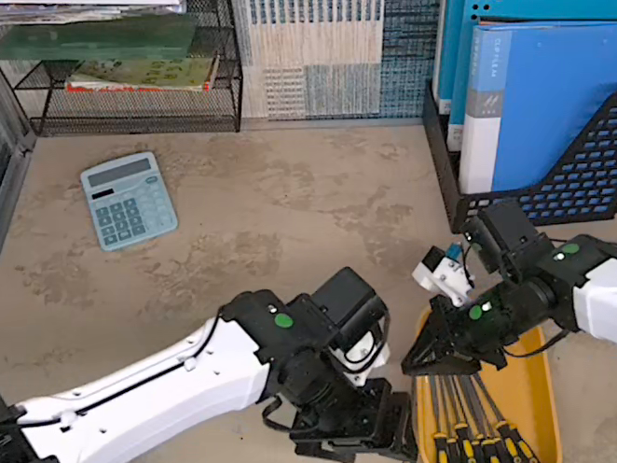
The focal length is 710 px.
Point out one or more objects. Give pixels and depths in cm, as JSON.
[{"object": "black wire desk shelf", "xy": [82, 23], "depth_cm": 82.0}, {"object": "front blue folder", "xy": [534, 90], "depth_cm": 94.0}, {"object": "black mesh file holder", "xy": [584, 175], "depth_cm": 100.8}, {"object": "green book on shelf", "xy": [154, 36], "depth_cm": 103.2}]
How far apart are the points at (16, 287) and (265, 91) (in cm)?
49.9
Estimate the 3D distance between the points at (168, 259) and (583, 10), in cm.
69.6
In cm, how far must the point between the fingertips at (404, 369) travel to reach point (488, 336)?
12.6
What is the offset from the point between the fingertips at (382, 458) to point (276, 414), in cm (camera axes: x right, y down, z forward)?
-10.4, -8.9, -13.2
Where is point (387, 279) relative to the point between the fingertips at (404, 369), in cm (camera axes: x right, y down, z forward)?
-0.4, -7.7, 21.5
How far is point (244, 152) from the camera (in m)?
1.204
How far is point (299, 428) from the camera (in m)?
0.714
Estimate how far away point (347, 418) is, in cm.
68.1
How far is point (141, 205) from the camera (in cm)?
110.1
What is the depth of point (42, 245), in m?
1.089
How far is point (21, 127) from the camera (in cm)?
123.2
